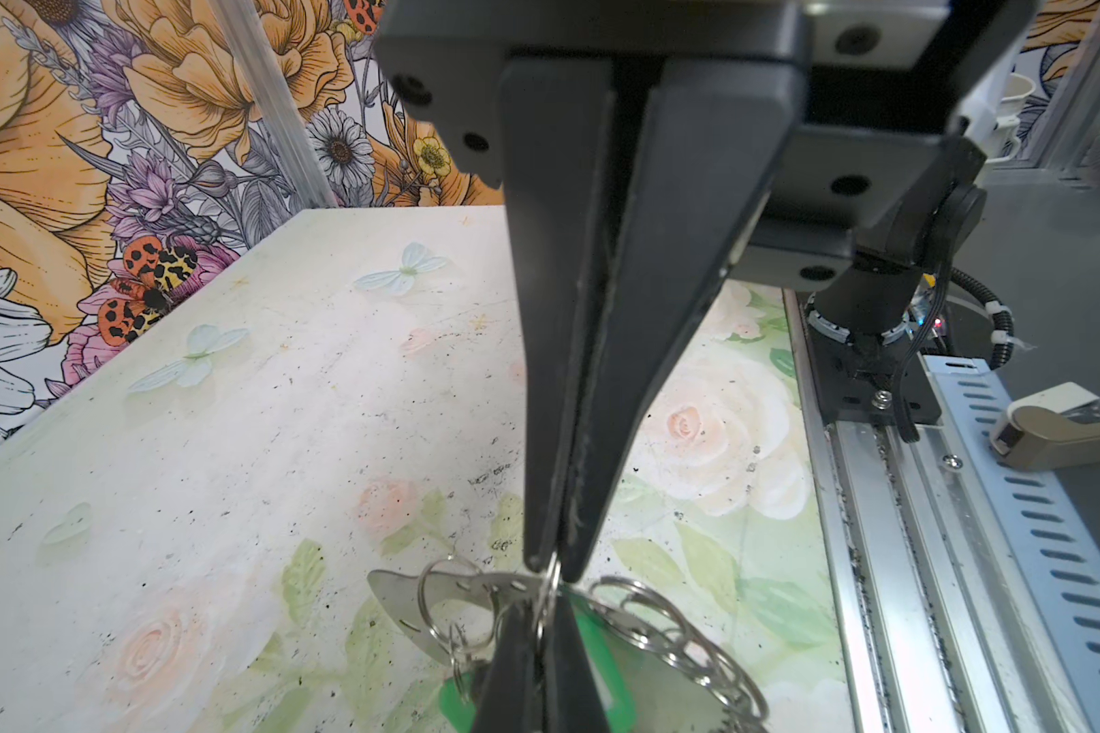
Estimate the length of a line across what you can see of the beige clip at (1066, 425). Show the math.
Real size ~ 4.7 cm
Edge pixels: (1059, 385), (1073, 466)
Size in the image = sqrt((1073 - 1059)**2 + (466 - 385)**2) = 82 px
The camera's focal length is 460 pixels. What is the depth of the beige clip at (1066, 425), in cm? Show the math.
Distance from the camera = focal length * real size / size in the image = 460 * 4.7 / 82 = 26.4 cm
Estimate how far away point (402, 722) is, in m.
0.24
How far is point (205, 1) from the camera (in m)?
0.65
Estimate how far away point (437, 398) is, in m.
0.41
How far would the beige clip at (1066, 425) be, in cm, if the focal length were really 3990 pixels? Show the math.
Distance from the camera = focal length * real size / size in the image = 3990 * 4.7 / 82 = 228.7 cm
